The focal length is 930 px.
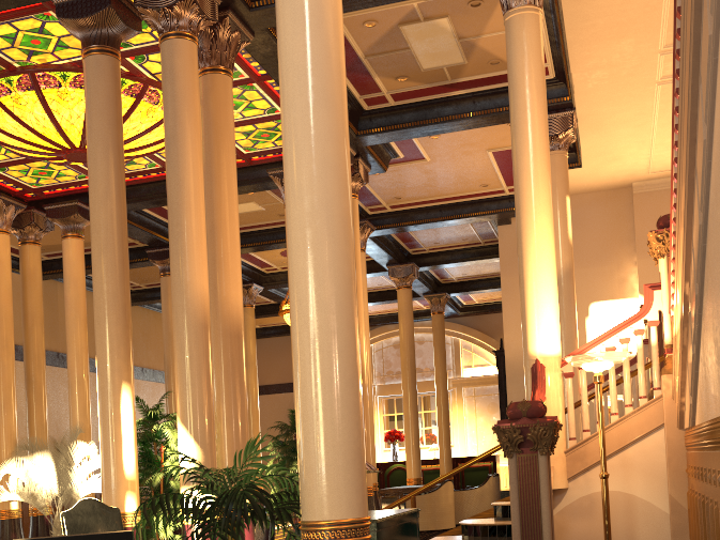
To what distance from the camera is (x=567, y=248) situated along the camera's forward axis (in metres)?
13.0

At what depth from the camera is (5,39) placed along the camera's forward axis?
11.0 metres

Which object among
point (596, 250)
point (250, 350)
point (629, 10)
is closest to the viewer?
point (629, 10)

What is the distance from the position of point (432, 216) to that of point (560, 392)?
33.5ft

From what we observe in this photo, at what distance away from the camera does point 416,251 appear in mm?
22191

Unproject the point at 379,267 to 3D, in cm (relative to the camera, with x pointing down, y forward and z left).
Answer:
(-2, 2265, -47)

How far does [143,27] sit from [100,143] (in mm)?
2134

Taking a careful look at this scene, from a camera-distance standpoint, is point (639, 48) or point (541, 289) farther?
point (639, 48)

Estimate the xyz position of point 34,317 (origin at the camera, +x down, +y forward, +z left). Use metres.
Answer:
(0.80, 15.79, 5.44)

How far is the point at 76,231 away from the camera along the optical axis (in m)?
15.9

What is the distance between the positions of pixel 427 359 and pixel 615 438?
21987 millimetres

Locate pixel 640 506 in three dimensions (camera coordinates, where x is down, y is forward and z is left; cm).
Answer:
(213, 821, -259)

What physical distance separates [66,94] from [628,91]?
765cm

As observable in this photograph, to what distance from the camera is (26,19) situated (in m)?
10.6

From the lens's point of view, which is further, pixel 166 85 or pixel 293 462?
pixel 293 462

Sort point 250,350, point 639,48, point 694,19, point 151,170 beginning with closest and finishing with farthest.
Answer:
point 694,19, point 639,48, point 151,170, point 250,350

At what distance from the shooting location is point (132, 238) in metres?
19.5

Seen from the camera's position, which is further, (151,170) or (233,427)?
(151,170)

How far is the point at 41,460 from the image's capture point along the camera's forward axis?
1463 cm

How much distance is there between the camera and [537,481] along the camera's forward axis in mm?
6669

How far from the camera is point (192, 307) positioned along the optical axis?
8.75m

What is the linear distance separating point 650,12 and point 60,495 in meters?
11.0

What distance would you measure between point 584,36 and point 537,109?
11.6 feet
